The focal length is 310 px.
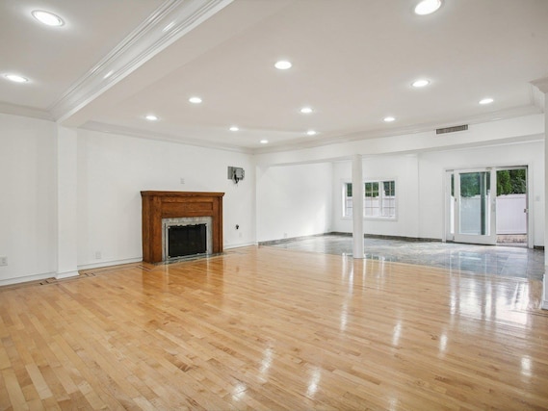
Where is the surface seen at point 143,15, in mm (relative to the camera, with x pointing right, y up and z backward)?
(-976, 1425, -2325)

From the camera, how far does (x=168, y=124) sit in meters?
5.70

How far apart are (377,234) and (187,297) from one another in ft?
24.9

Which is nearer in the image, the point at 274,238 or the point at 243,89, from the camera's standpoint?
the point at 243,89

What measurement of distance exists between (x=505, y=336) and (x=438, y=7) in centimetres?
276

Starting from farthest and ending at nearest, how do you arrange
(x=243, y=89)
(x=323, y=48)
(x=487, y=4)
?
(x=243, y=89), (x=323, y=48), (x=487, y=4)

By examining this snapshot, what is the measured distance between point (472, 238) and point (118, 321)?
8669mm

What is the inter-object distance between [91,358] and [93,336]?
452 millimetres

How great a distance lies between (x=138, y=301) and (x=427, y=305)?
340cm

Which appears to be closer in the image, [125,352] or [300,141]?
[125,352]

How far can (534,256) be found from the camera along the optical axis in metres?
6.42

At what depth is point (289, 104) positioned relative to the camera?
447 centimetres

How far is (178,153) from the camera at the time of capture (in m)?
6.89

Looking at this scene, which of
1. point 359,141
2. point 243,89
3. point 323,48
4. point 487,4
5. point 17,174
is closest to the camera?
point 487,4

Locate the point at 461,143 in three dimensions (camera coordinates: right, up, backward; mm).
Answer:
(3210, 1054, -5235)

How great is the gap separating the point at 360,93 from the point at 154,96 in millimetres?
2736

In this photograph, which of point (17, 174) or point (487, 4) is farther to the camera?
point (17, 174)

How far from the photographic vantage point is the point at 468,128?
16.8 ft

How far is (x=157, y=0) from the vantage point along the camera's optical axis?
2138 millimetres

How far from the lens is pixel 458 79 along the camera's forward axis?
3.52 meters

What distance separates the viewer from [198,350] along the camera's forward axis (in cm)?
249

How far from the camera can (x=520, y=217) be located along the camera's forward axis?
345 inches

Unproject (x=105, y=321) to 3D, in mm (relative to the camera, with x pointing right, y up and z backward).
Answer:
(-1714, -1175, -3154)
